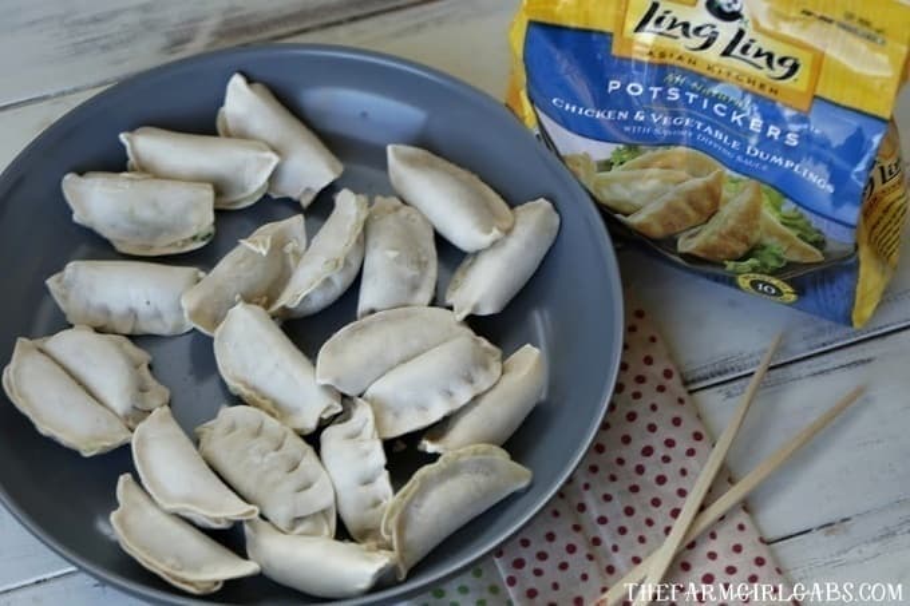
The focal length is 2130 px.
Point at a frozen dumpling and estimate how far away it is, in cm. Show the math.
Position in the image: (204, 162)
Edge pixels: (121, 141), (268, 177)
Apparent span = sqrt((268 - 121)^2 + (177 - 141)^2) = 151 px
Actual span: about 7.2 cm
Distance = focal length * actual span / apparent span = 2130 * 7.2 / 151 = 101.6 cm
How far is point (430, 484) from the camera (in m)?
0.904
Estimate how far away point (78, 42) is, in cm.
110.4
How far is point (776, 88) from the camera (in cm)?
91.3
